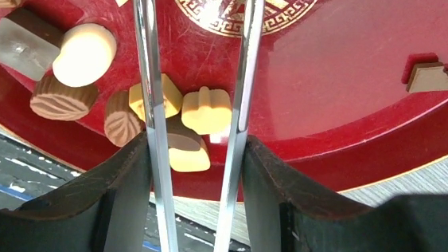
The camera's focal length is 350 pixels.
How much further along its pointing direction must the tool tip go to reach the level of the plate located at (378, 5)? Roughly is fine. About 5 cm.
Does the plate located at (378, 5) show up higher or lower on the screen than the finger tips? Higher.
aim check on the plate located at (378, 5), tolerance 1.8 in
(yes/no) No.
